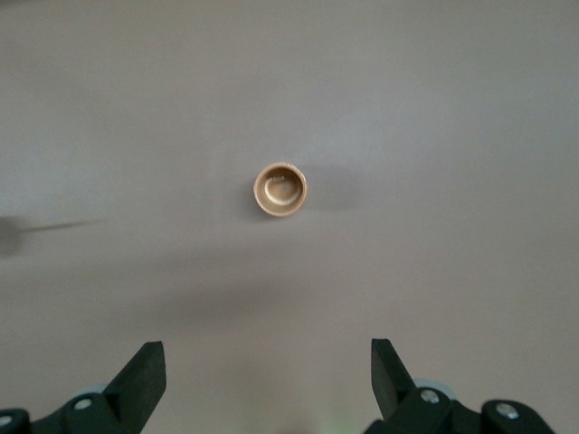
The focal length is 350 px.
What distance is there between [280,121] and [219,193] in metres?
0.175

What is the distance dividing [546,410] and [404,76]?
2.340 feet

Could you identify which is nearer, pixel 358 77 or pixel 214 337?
pixel 358 77

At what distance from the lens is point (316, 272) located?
0.672m

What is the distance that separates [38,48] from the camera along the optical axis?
631 mm

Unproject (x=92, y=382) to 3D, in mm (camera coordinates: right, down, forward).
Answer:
(-402, 332, 699)

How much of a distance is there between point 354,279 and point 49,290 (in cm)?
59.6

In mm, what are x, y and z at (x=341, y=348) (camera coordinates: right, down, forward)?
(98, 256, 688)

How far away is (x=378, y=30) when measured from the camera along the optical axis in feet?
2.034

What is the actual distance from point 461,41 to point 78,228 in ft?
2.595

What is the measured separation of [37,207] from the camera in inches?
26.09

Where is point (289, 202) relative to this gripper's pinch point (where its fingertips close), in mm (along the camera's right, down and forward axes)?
(6, -90, 482)

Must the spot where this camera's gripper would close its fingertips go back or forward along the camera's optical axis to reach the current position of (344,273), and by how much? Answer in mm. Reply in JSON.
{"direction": "forward", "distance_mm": 507}

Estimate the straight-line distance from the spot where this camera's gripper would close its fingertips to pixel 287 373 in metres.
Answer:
0.587

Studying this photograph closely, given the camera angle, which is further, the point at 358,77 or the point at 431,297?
the point at 431,297

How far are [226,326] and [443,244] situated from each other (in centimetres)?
44.8

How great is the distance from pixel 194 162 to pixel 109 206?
7.23 inches

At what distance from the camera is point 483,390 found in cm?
69.3

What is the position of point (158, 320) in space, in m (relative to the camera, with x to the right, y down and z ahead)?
(-0.262, 0.201, 0.685)

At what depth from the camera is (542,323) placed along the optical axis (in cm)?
67.7

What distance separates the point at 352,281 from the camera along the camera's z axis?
0.673 metres

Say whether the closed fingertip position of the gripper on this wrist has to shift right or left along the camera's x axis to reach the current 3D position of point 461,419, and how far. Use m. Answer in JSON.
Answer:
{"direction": "right", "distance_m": 0.060}

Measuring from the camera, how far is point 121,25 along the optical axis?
0.625 metres

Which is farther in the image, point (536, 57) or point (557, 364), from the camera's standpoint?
point (557, 364)

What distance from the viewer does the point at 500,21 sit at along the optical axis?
2.022ft
